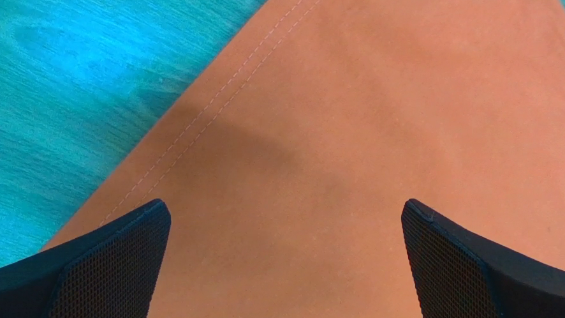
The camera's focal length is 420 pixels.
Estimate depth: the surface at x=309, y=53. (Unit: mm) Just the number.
201
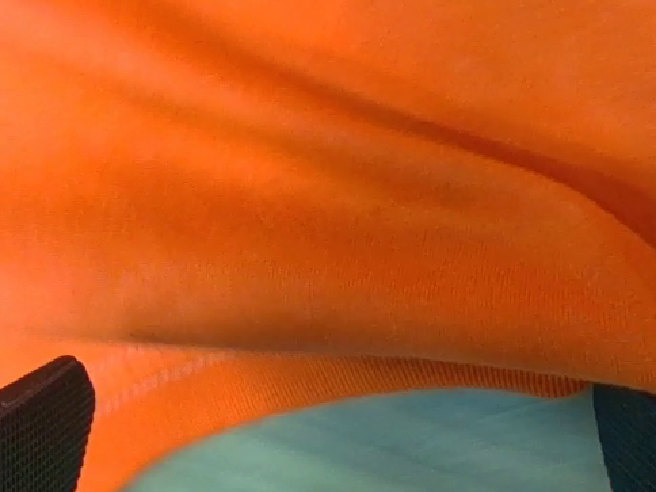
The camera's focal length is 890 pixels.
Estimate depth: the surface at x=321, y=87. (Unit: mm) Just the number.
154
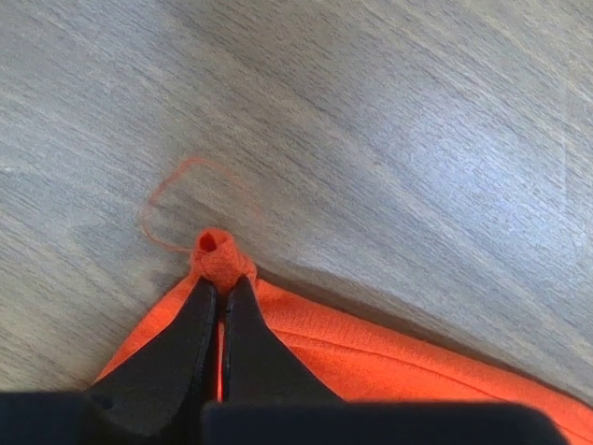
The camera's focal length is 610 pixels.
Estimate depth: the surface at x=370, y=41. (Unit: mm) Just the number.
147
